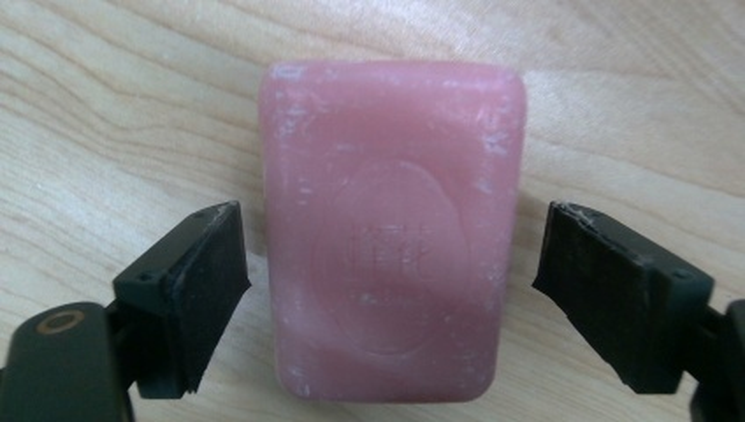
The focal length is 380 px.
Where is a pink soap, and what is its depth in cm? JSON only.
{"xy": [392, 136], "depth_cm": 6.5}
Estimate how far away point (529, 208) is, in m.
0.103
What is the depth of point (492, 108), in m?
0.066
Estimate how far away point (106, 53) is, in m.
0.092
